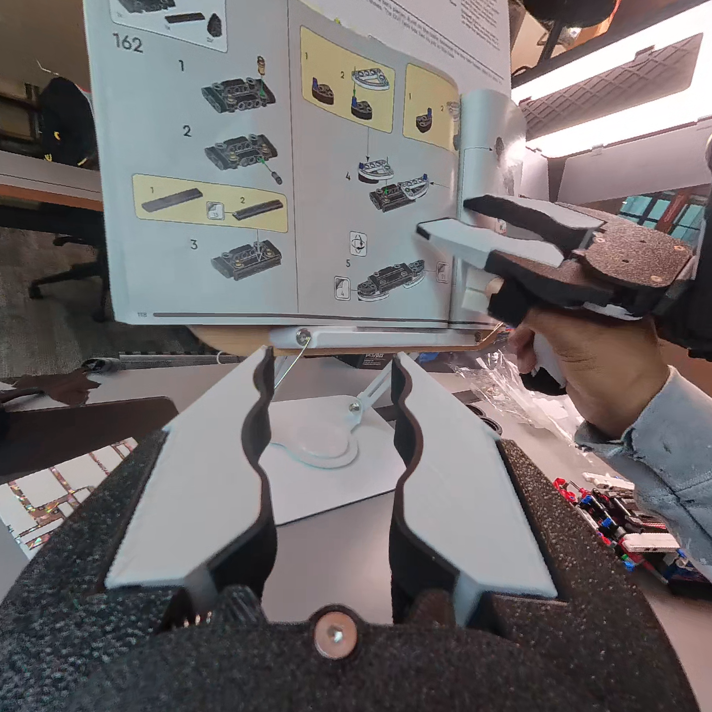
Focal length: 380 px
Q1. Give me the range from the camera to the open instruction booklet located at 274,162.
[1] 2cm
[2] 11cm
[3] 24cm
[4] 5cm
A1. [3] 24cm

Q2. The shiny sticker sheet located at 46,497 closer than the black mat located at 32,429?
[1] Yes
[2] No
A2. [1] Yes

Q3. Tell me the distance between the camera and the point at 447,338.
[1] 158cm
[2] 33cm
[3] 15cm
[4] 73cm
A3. [2] 33cm

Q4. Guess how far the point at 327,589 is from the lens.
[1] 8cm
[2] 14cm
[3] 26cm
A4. [3] 26cm

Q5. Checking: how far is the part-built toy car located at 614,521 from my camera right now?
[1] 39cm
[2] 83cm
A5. [1] 39cm

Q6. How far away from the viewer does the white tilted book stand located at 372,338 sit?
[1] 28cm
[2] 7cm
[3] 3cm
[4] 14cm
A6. [1] 28cm

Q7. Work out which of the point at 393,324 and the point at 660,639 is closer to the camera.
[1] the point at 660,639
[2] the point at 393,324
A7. [1] the point at 660,639

